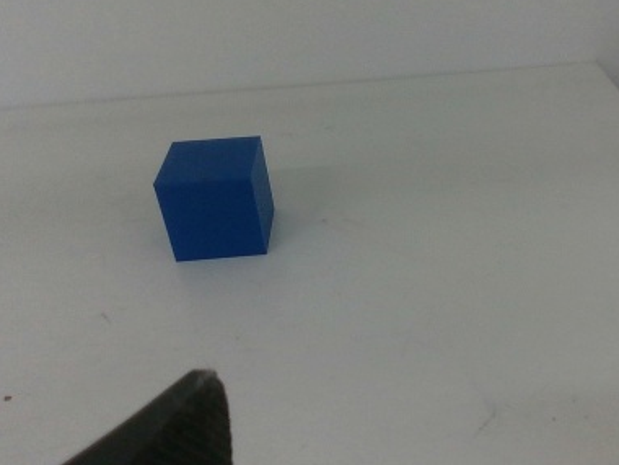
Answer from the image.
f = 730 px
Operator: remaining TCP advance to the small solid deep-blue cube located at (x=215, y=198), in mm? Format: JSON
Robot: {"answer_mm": 271}
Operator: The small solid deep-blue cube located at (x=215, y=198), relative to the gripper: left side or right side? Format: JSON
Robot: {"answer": "left"}
